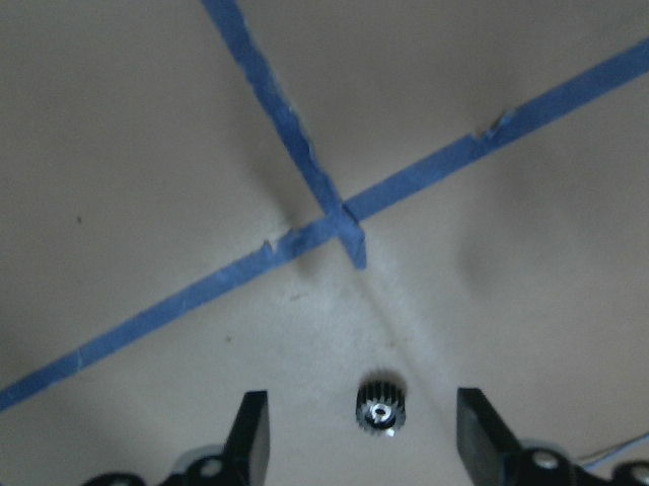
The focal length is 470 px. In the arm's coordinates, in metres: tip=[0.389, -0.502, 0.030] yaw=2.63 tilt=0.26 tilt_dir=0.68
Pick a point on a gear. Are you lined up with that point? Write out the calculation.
Gear: pixel (379, 400)
Where the gripper would land: (364, 349)
Offset right in the picture ~ 0.007 m
Offset up in the picture ~ -0.021 m
Picture right, in the arm's axes = (cos(yaw), sin(yaw)) = (cos(2.63), sin(2.63)) = (-0.872, 0.490)
Picture up, in the arm's axes = (-sin(yaw), cos(yaw)) = (-0.490, -0.872)
Move = offset right * picture right + offset up * picture up = 0.007 * (-0.872, 0.490) + (-0.021) * (-0.490, -0.872) = (0.004, 0.022) m
Goal = tip + move = (0.389, -0.502) + (0.004, 0.022) = (0.393, -0.480) m
Length of the move = sqrt(0.004**2 + 0.022**2) = 0.022 m
Lined up (within 0.02 m)? 0.022 >= 0.02, so no
